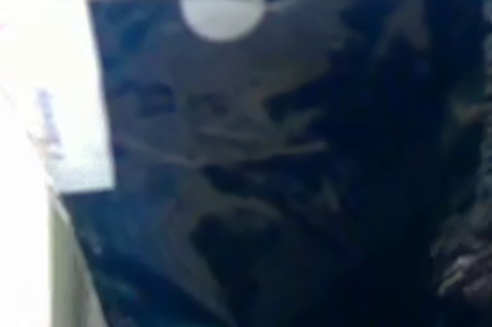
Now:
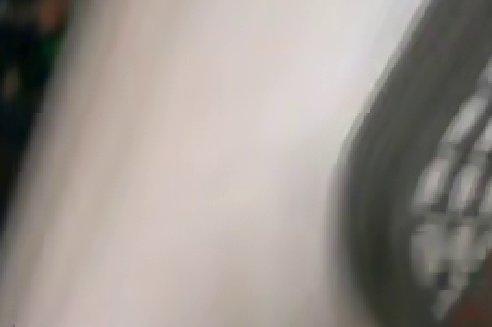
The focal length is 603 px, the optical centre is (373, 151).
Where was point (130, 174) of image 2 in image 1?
out of view
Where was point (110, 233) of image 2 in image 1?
out of view
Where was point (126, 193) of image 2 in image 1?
out of view
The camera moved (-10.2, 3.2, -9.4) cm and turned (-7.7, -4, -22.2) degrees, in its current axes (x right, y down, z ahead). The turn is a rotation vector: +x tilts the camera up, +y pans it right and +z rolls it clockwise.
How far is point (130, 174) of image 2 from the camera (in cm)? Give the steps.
Same point in image 1: out of view, so can't triangulate
Depth by eye ≈ 34.2 cm
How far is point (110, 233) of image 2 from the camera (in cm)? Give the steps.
Same point in image 1: out of view, so can't triangulate
Depth by eye ≈ 35.8 cm
